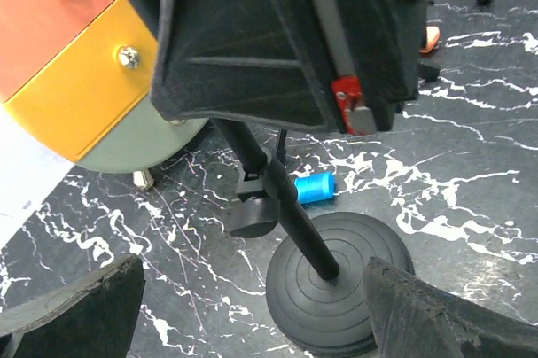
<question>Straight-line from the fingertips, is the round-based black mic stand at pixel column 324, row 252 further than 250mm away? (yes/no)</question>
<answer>No.</answer>
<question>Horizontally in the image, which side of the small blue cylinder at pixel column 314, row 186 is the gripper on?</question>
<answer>Left.</answer>
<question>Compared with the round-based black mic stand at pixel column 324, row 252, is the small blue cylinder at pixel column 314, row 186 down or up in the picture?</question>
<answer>Up.</answer>
